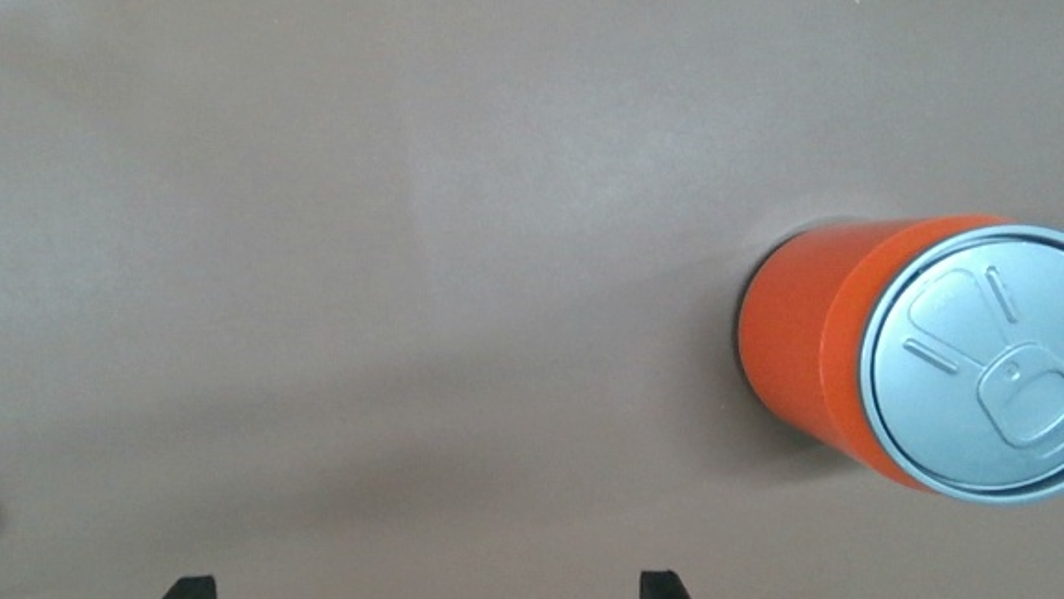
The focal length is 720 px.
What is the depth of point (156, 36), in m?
0.62
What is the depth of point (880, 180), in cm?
60.7
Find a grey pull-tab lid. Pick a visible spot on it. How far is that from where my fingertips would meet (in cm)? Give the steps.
Where the fingertips would meet: pixel (430, 583), depth ~ 16.4 cm
Grey pull-tab lid: pixel (963, 346), depth ~ 42.3 cm
Forward = object depth - fingertip depth = 42.3 - 16.4 = 25.9 cm
Right of the fingertips ~ 30.1 cm
Down from the fingertips ~ -4.5 cm
Straight-line distance = sqrt(forward**2 + right**2 + down**2) = sqrt(25.9**2 + 30.1**2 + (-4.5)**2) = 40.0 cm
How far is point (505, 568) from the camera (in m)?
0.66
